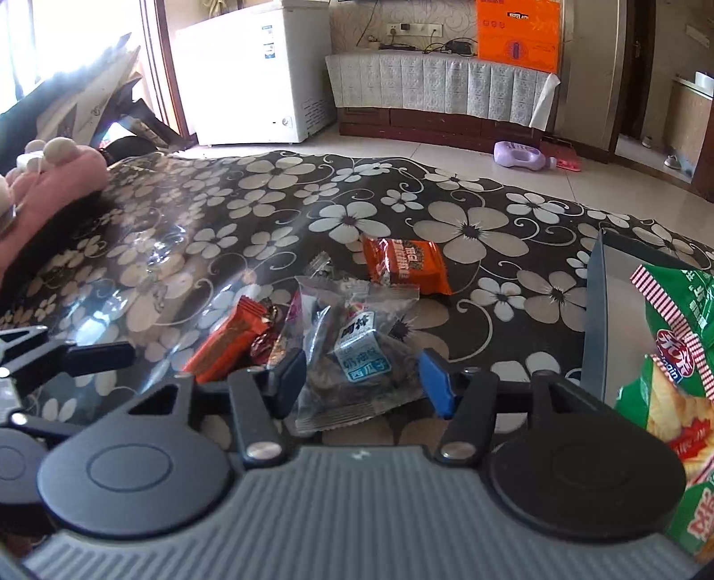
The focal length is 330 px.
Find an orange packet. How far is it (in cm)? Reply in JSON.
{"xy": [392, 260], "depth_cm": 23.4}
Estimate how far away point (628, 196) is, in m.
1.29
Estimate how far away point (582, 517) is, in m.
0.03
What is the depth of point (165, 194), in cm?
41.4
